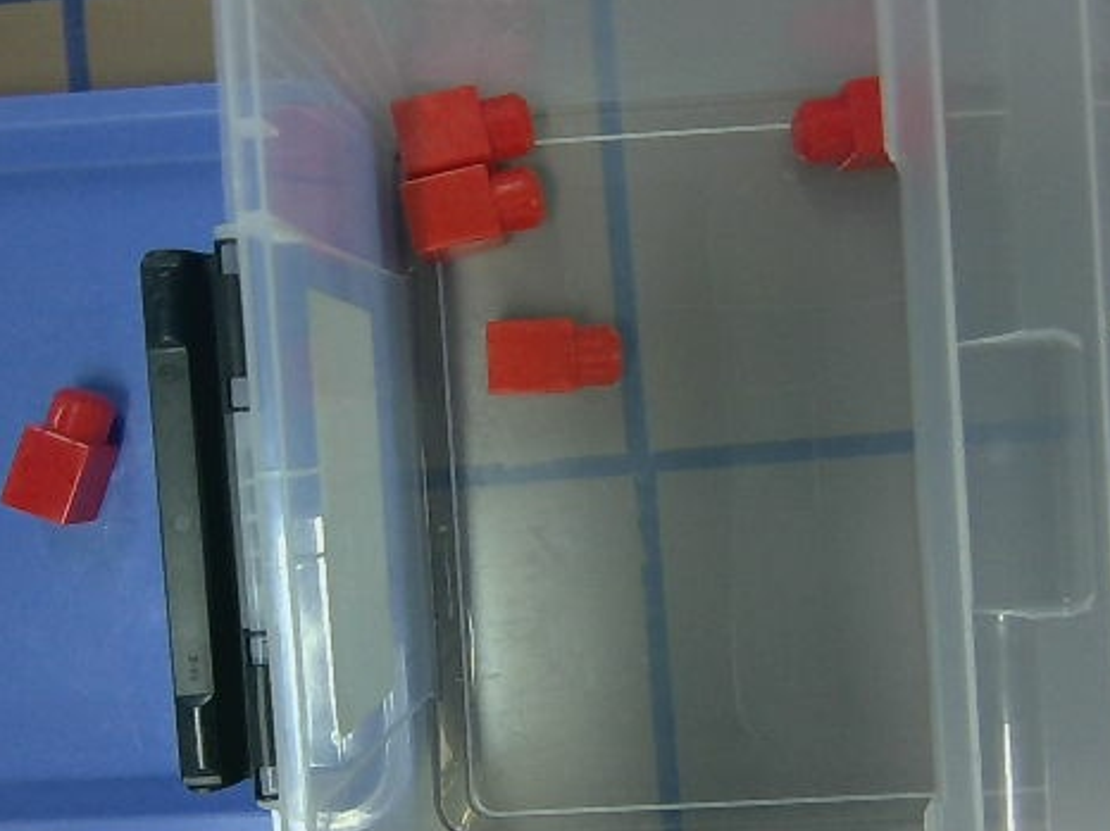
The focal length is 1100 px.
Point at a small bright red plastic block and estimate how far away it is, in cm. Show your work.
Position in the image: (449, 129)
Endpoints: (399, 140), (530, 116)
Span in the image = √((530 - 399)² + (140 - 116)²) = 133 px
Real span ≈ 5.6 cm
Depth = focal length × real span / span in the image = 1100 × 5.6 / 133 = 46.3 cm
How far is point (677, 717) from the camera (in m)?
0.50
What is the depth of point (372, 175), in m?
0.45
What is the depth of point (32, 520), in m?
0.51
